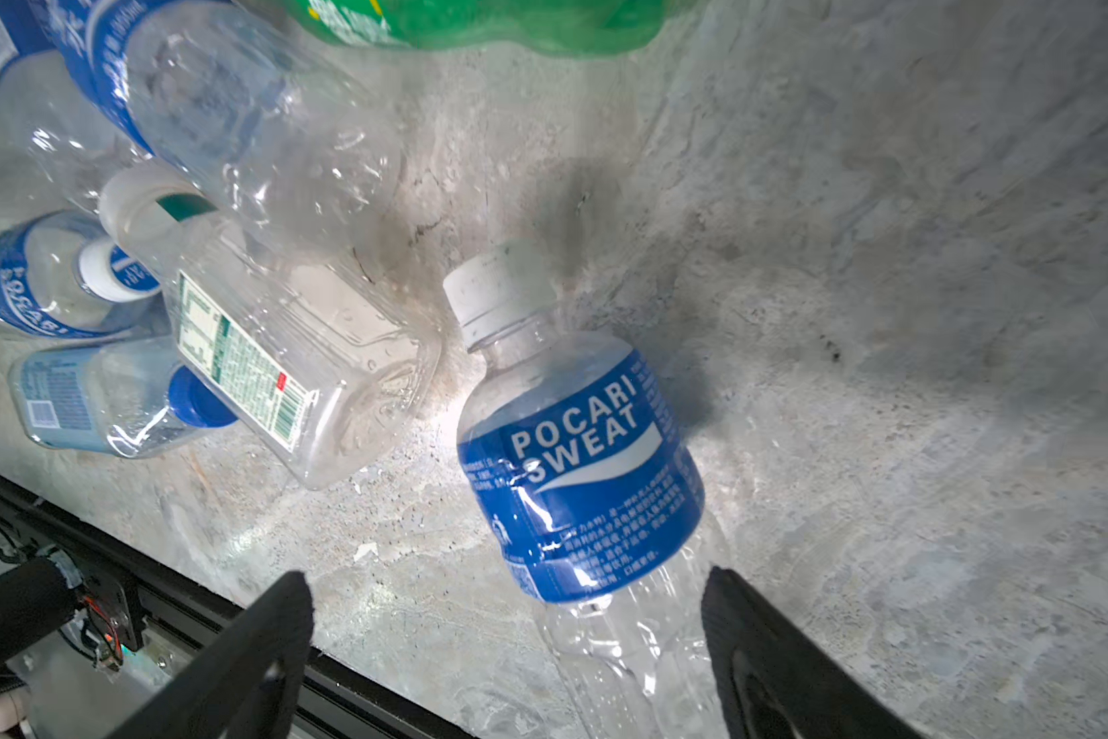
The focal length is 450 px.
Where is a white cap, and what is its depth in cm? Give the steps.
Pixel: (498, 289)
Opposite edges: (483, 254), (517, 322)
Apparent size = √((517 - 483)² + (322 - 254)²) = 76 px
Physical size ≈ 2.0 cm
Distance from the camera = focal length × physical size / apparent size = 450 × 2.0 / 76 = 11.8 cm
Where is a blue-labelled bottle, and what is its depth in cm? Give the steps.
Pixel: (578, 466)
Opposite edges: (501, 546), (691, 458)
Apparent size = √((691 - 501)² + (546 - 458)²) = 209 px
Physical size ≈ 5.6 cm
Distance from the camera = focal length × physical size / apparent size = 450 × 5.6 / 209 = 12.1 cm
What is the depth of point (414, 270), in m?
0.194
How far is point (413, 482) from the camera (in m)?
0.220
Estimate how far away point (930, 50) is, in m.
0.112
